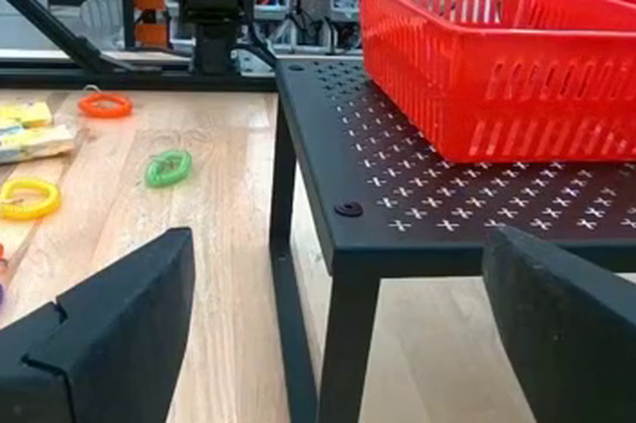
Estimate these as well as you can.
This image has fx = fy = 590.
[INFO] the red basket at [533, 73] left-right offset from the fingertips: right 0.080 meters
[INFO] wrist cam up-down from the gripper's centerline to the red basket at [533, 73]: up 0.008 meters
